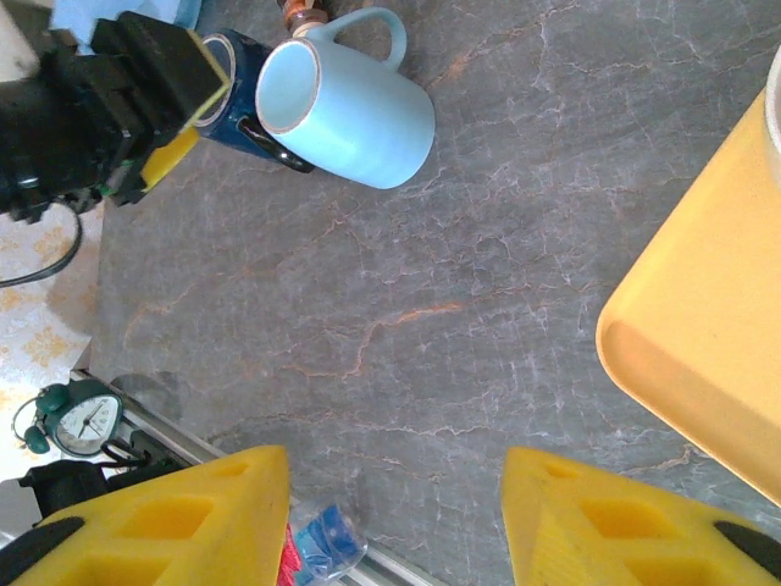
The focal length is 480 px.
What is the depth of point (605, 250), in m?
0.27
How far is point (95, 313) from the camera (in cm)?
67.0
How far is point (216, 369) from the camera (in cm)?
49.2
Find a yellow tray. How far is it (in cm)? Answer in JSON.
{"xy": [690, 326], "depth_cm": 24.4}
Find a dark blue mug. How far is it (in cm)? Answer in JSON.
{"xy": [228, 122], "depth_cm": 35.7}
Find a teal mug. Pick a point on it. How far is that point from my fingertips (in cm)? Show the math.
Where the fingertips would meet: at (397, 468), depth ≈ 9.3 cm
Teal mug: at (339, 106), depth ≈ 27.6 cm
Ahead = object depth - fingertip depth = 27.6 - 9.3 = 18.3 cm
Right of the fingertips ≈ -3.3 cm
Down from the fingertips ≈ -14.1 cm
Straight-line distance = √(ahead² + right² + down²) = √(18.3² + (-3.3)² + (-14.1)²) = 23.3 cm
